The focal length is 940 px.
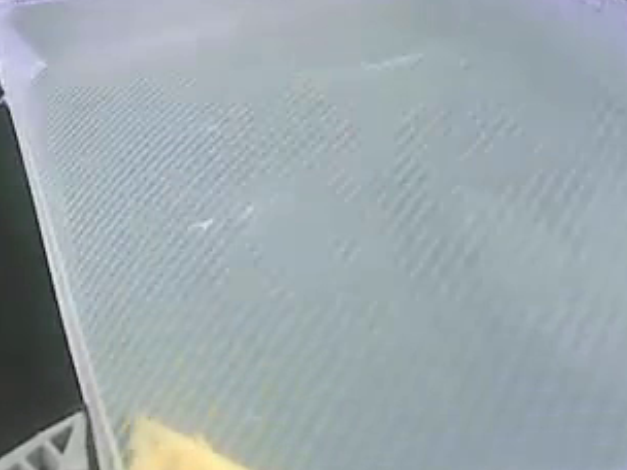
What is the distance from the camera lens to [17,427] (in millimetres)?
241

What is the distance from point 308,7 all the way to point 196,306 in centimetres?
9.3

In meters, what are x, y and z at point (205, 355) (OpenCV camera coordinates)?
(-0.024, 0.027, 0.208)

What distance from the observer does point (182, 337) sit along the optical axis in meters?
0.210

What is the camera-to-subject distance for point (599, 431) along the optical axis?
8.47 inches

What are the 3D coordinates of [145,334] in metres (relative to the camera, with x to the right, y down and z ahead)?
(-0.038, 0.023, 0.209)

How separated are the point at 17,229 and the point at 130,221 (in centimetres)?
3.7

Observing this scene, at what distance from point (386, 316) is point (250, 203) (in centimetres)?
4.4

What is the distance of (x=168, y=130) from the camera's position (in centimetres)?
24.1

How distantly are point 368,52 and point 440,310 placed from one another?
0.077m

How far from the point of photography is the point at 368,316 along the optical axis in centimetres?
22.3

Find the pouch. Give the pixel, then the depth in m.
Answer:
[436,219], 0.244 m

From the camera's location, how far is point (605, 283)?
24.1 cm

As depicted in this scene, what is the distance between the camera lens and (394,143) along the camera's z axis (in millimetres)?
254

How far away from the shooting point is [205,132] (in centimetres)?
24.3
